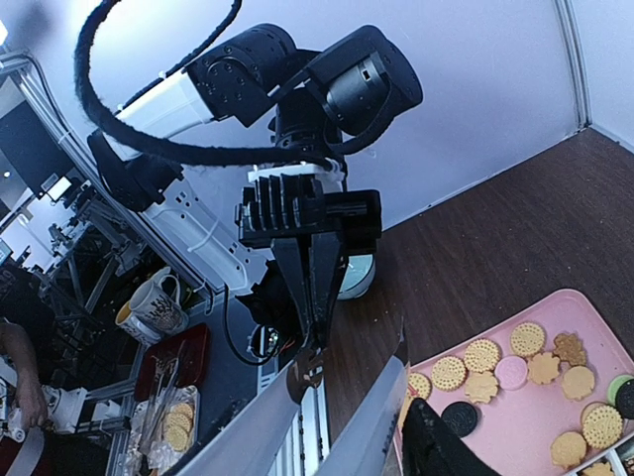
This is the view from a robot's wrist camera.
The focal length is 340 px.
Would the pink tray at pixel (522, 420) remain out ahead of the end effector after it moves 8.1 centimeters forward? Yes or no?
Yes

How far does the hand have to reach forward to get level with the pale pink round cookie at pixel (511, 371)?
For the fingertips to be even with the pale pink round cookie at pixel (511, 371), the arm must advance 18.9 centimeters.

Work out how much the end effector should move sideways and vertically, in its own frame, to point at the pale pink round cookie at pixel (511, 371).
In gripper coordinates, pointing the fingers straight at the pale pink round cookie at pixel (511, 371) calls for a shift of 23.2 centimeters right and 20.5 centimeters down.

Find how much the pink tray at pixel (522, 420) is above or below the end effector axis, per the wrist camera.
In the tool frame, the up-or-down offset from the tool line to the pink tray at pixel (522, 420) is 22.9 centimeters down.

